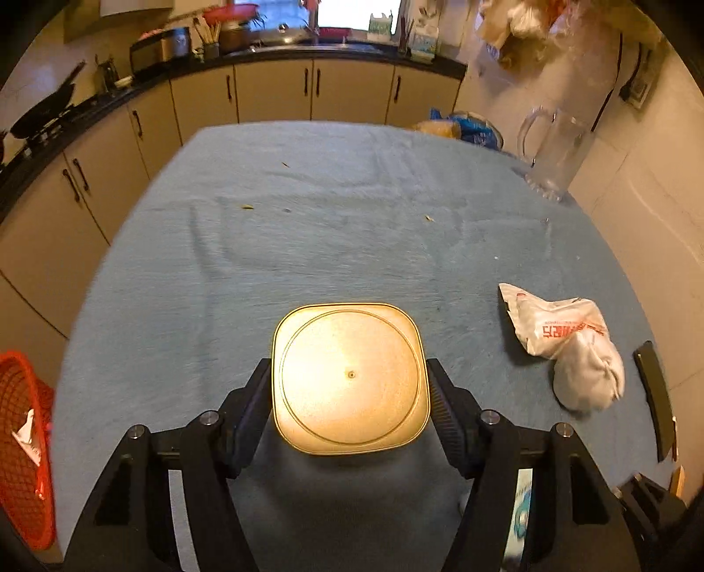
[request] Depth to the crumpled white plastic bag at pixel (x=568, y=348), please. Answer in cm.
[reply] 14.4 cm
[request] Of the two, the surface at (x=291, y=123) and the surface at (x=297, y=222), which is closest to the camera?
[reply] the surface at (x=297, y=222)
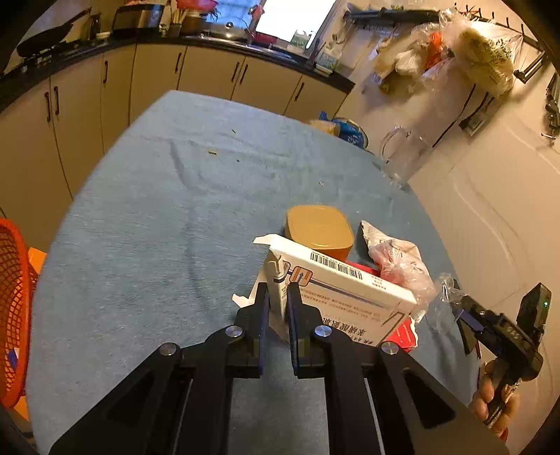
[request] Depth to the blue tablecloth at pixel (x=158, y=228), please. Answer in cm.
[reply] 17.9 cm
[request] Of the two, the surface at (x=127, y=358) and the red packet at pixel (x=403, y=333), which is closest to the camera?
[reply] the surface at (x=127, y=358)
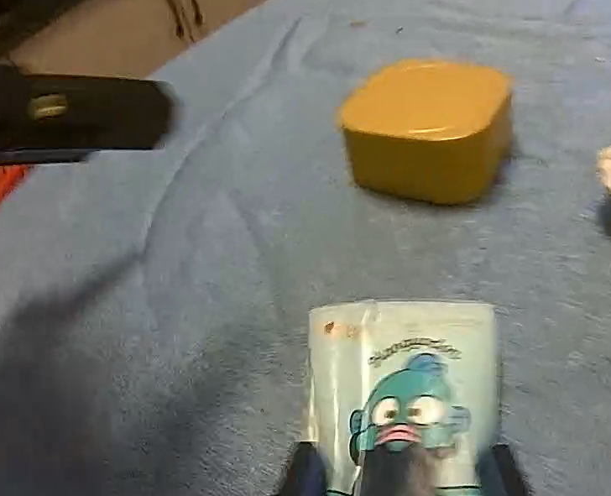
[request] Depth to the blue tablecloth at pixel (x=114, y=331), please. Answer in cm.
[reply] 19.2 cm
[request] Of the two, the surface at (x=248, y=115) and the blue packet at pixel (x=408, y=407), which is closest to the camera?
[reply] the blue packet at pixel (x=408, y=407)
